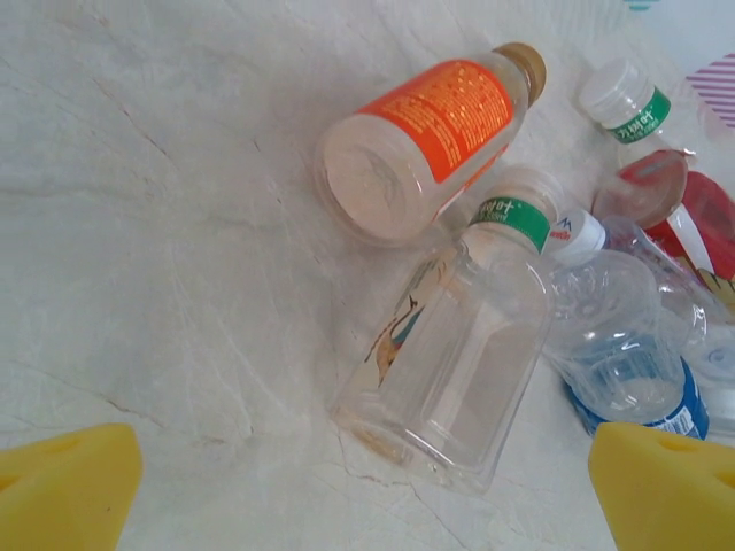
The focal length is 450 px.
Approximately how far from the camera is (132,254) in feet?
0.570

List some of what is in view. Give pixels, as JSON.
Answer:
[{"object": "green-banded clear bottle", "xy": [459, 344]}]

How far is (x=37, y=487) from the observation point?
0.215ft

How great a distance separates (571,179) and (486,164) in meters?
0.145

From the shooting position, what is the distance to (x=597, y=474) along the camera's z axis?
91 mm

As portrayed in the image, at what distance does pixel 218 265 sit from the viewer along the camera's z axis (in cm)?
18.9

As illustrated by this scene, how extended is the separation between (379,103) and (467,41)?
0.156 m

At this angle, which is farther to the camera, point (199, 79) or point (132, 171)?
point (199, 79)

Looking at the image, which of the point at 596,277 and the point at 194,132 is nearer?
the point at 194,132

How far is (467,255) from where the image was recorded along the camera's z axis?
19.6 centimetres

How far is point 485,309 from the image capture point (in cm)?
18.7

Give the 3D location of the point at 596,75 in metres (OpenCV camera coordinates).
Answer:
(0.171, -0.147, 0.324)

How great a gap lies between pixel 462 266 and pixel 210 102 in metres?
0.133

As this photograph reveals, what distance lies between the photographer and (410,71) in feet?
0.869

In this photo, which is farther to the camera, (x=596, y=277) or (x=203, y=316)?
(x=596, y=277)

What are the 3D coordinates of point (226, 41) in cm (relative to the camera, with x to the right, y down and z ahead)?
(-6.3, -11.1, 21.0)

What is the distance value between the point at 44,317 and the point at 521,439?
237 mm

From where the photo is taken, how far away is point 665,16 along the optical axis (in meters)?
0.428
